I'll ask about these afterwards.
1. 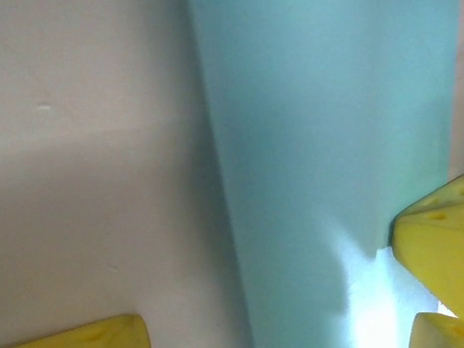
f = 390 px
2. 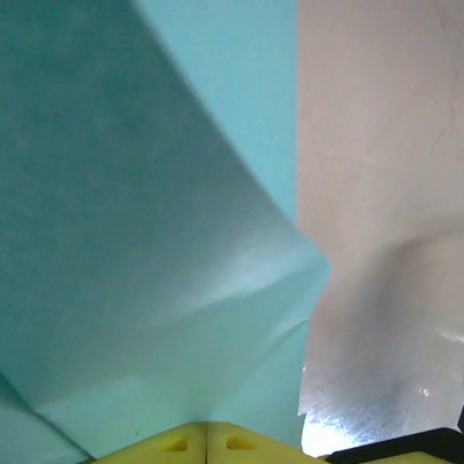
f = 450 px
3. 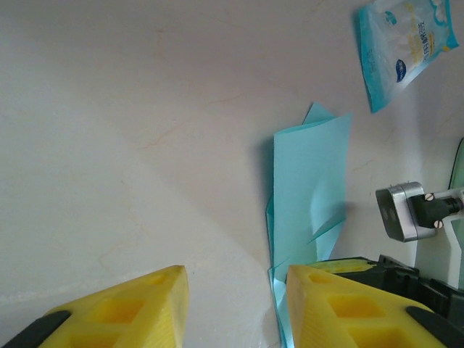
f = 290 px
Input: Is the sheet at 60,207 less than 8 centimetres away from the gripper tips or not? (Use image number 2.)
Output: yes
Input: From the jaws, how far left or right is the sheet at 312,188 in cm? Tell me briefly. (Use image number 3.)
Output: Looks like 6.3 centimetres right.
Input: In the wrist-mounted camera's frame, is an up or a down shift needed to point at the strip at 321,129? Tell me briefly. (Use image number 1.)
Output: Up.
